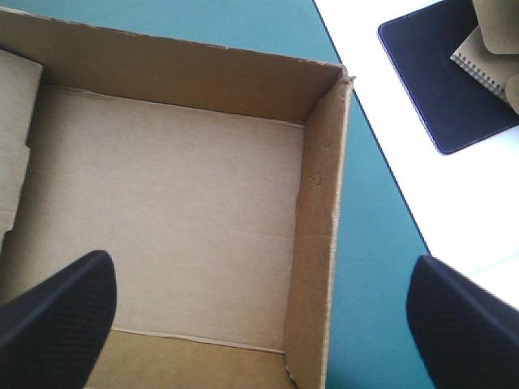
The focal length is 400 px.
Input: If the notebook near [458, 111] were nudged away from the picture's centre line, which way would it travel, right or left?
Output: right
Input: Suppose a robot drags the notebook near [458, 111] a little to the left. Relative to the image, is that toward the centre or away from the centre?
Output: toward the centre
